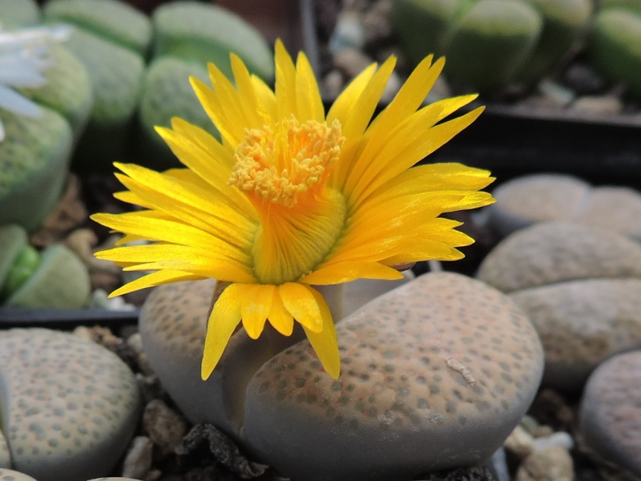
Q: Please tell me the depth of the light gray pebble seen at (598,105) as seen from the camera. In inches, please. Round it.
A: 7 in.
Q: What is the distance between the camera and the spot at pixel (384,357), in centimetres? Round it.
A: About 10 cm from the camera.
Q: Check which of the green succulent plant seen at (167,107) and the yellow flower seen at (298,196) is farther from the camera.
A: That's the green succulent plant.
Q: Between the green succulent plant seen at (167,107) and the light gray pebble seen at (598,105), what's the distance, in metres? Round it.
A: Around 0.07 m.
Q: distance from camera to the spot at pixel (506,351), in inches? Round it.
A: Close to 4 in.
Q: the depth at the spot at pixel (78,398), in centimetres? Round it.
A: I'd say 10 cm.
